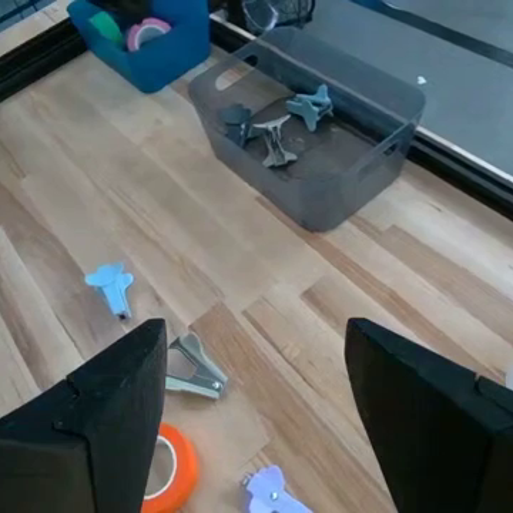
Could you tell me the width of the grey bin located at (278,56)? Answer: 20.8 centimeters, roughly.
